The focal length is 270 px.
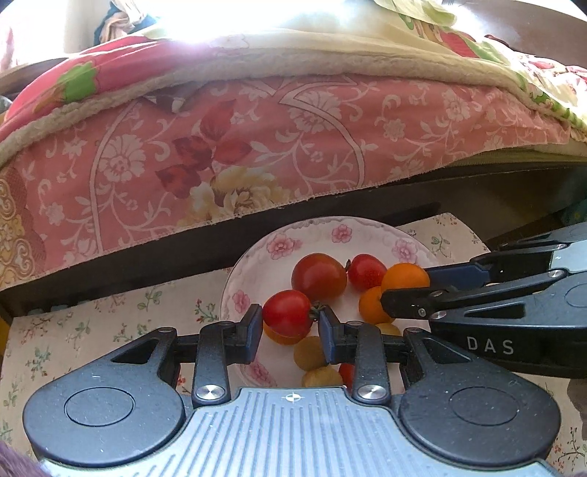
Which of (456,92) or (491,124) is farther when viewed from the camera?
(491,124)

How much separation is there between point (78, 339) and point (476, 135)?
48.8 centimetres

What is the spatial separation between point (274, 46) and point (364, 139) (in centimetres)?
11.3

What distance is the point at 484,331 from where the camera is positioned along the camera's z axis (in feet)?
0.254

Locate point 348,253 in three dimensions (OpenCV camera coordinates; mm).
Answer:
(51, 6, 250)

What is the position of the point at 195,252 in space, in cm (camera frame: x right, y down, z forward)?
(-9.0, 0.4, 24.4)

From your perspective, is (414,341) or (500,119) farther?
(500,119)

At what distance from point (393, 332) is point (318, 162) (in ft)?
0.491

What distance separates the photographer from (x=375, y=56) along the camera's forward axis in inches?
7.62

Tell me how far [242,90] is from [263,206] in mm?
100

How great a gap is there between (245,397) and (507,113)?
416 mm

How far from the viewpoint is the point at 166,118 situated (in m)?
0.182

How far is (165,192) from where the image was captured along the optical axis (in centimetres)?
20.5

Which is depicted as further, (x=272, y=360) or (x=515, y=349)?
(x=272, y=360)

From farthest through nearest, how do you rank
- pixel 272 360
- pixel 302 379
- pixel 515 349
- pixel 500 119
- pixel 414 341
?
pixel 500 119
pixel 272 360
pixel 302 379
pixel 414 341
pixel 515 349

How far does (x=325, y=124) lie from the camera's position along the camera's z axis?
0.702 feet

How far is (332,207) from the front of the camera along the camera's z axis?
0.256 m

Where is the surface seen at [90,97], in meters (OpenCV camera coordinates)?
(-0.158, -0.117, 0.147)

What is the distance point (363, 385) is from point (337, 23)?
0.295m

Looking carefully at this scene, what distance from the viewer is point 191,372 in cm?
18.7

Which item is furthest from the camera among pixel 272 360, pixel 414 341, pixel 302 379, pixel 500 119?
pixel 500 119

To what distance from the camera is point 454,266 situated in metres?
0.154

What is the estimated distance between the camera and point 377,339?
92 millimetres
